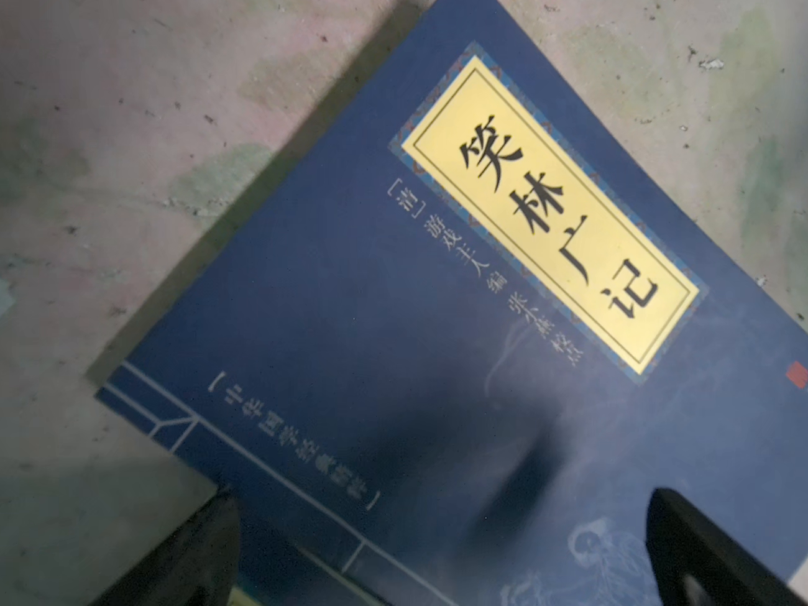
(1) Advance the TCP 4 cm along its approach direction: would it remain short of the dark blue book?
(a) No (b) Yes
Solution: a
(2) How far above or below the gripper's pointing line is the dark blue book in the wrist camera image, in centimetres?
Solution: up 1.9 cm
